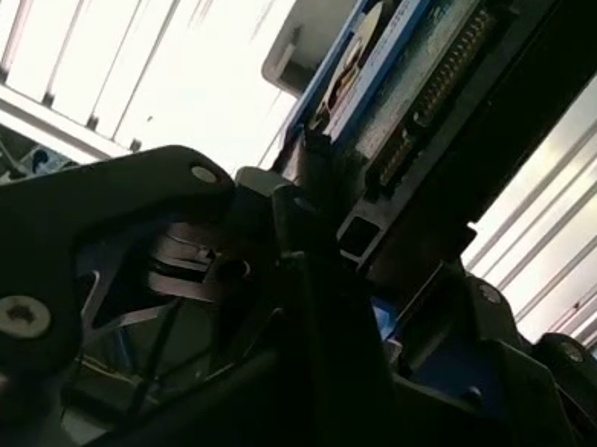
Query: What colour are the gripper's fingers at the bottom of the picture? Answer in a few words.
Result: Mostly black.
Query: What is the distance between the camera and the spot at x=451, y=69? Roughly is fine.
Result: 11 cm
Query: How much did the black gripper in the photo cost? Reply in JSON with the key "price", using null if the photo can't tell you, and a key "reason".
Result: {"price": null, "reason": "The photo does not show what the gripper cost."}
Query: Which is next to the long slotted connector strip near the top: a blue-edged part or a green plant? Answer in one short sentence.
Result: A blue-edged part is next to the connector strip.
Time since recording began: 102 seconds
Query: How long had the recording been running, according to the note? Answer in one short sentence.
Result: The recording had been running for 102 seconds.
